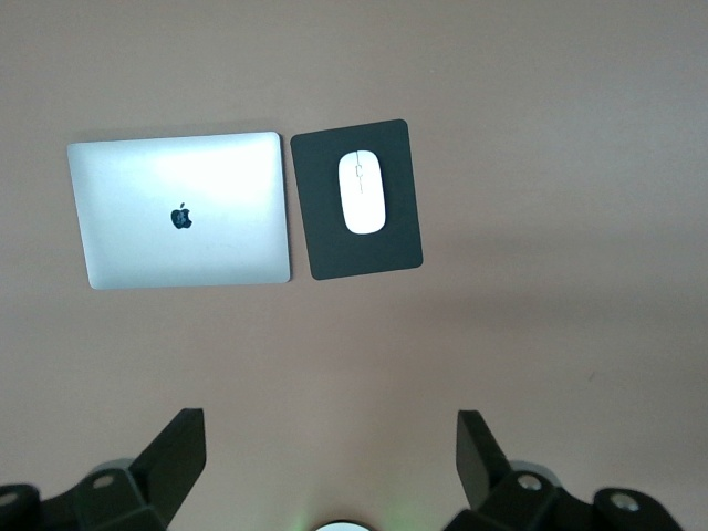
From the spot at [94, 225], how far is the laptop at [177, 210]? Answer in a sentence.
The distance is about 5.1 in.

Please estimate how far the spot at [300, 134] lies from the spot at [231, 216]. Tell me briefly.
About 5.9 in, straight-line.

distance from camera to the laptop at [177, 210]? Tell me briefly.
Looks like 24.0 in.

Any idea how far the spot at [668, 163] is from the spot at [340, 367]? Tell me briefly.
Just about 21.6 in.

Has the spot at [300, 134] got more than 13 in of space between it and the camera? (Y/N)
Y

